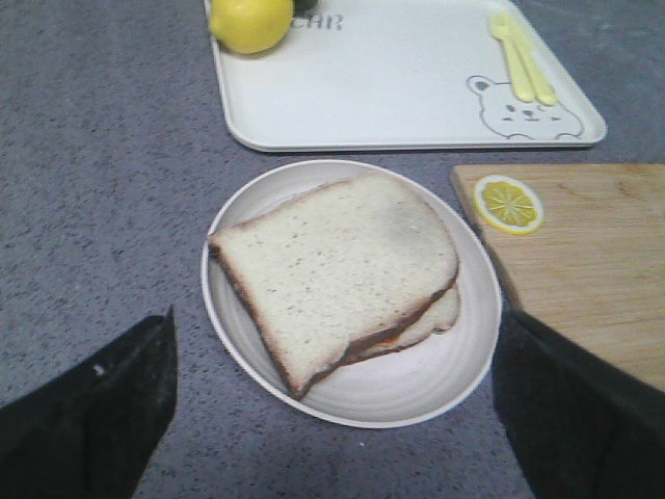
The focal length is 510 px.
* **the bread at (338,269) width, estimated:** 137mm
* **sensor-to-round white plate at (402,389) distance:** 318mm
* **the tray at (370,73)-the bread at (338,269) closer to camera:** The bread
